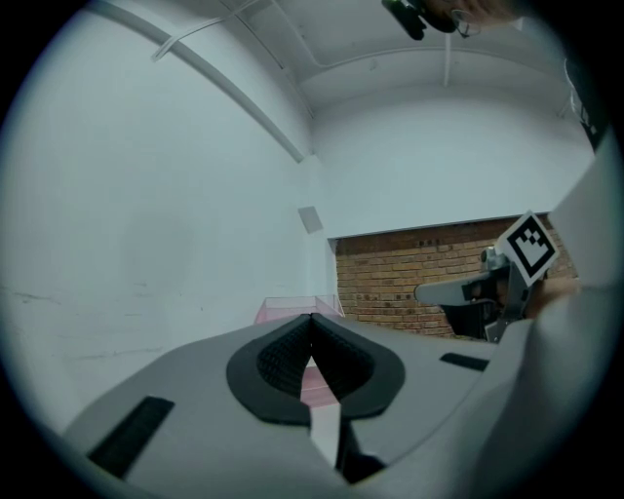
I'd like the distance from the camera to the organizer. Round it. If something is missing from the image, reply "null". 24 inches
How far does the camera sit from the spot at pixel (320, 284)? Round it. 43 inches
